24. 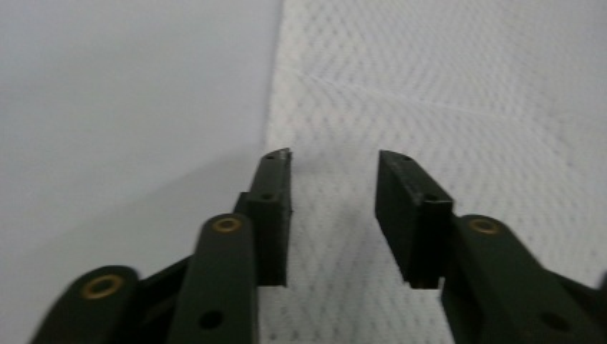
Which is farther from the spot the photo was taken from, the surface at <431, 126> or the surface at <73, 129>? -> The surface at <431, 126> is deeper.
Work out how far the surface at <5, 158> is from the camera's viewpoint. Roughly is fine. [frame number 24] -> It's about 0.11 metres away.
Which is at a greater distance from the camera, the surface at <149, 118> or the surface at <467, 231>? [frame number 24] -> The surface at <149, 118> is further.
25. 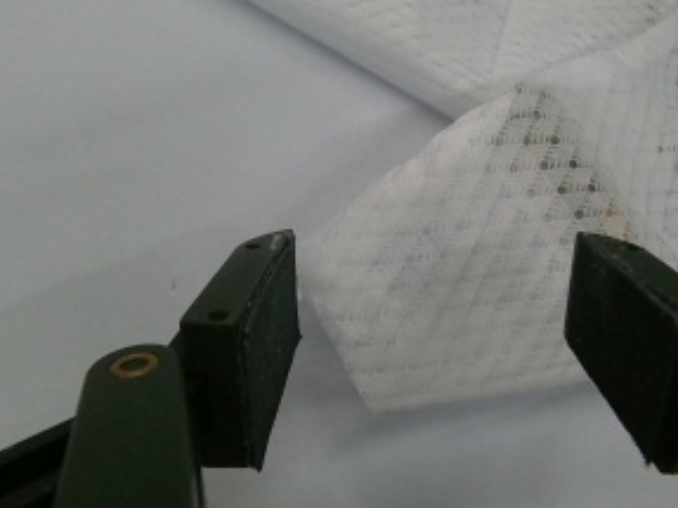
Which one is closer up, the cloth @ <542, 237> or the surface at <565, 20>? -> The cloth @ <542, 237> is nearer the lens.
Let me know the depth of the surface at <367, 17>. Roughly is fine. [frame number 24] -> I'd say 0.17 metres.
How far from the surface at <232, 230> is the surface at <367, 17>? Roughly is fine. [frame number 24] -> Close to 0.15 metres.
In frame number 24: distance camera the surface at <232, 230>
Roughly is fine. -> Approximately 0.07 metres.
